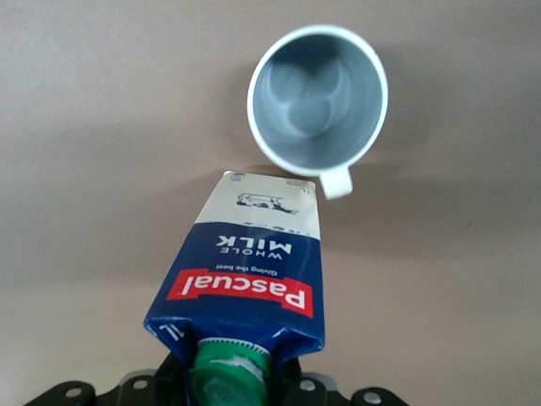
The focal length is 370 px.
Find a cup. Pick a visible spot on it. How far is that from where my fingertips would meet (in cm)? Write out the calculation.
Where the fingertips would meet: pixel (235, 369), depth ≈ 16.4 cm
Cup: pixel (317, 93), depth ≈ 29.5 cm
Ahead = object depth - fingertip depth = 29.5 - 16.4 = 13.1 cm
Right of the fingertips ≈ 5.8 cm
Down from the fingertips ≈ -17.3 cm
Distance = √(ahead² + right² + down²) = √(13.1² + 5.8² + (-17.3)²) = 22.5 cm
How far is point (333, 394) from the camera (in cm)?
12.1
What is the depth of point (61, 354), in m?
0.44
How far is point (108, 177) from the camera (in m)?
0.34
